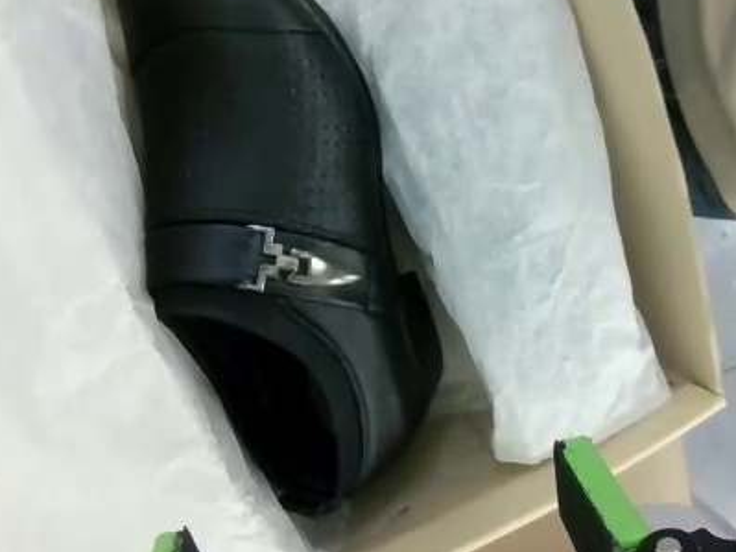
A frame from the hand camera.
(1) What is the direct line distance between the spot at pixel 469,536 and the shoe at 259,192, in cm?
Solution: 17.0 centimetres
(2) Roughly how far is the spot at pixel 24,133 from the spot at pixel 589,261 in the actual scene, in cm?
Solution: 20.9 centimetres
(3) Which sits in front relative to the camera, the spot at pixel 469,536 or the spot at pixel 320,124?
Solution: the spot at pixel 320,124
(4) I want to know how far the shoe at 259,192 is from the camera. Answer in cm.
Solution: 22.2 centimetres
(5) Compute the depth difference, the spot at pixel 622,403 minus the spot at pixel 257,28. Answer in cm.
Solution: 5.0 centimetres
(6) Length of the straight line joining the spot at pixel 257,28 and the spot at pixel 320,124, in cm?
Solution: 4.1 centimetres
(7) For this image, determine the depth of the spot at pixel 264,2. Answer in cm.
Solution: 21.9 centimetres
